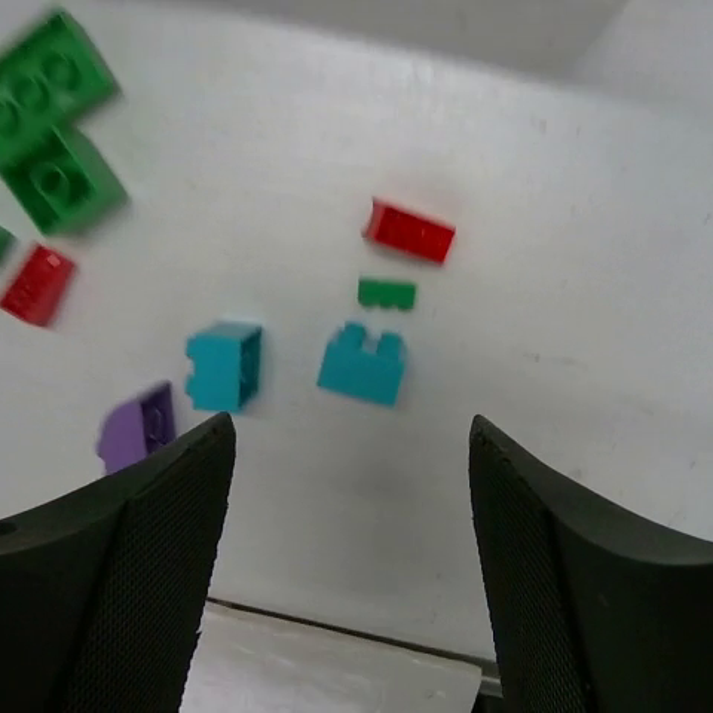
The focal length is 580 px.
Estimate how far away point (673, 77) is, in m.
0.222
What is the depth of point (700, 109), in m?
0.224
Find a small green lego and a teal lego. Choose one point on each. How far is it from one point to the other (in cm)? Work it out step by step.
Small green lego: at (63, 184), depth ≈ 23.4 cm
Teal lego: at (363, 372), depth ≈ 22.7 cm
Difference across the image ≈ 14.4 cm
Depth difference = 23.4 - 22.7 = 0.7 cm
Straight-line distance = √(difference across the image² + depth difference²) = √(14.4² + 0.7²) = 14.4 cm
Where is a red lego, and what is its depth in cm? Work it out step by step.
Position in the image: (406, 230)
Edges: (372, 219), (448, 247)
Apparent span = √((448 - 372)² + (247 - 219)²) = 81 px
Physical span ≈ 3.3 cm
Distance = focal length × physical span / apparent span = 580 × 3.3 / 81 = 23.6 cm
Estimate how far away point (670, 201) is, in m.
0.233
